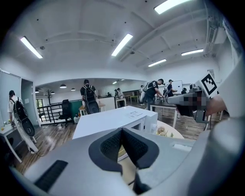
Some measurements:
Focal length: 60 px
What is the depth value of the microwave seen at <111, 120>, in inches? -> 12.4 in
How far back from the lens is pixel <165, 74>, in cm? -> 374.5 cm
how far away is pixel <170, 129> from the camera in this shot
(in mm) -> 454 mm
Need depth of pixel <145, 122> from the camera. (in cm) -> 30.8 cm
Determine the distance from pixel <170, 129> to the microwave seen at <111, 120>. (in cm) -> 60.8 cm
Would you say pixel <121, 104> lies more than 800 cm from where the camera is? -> no
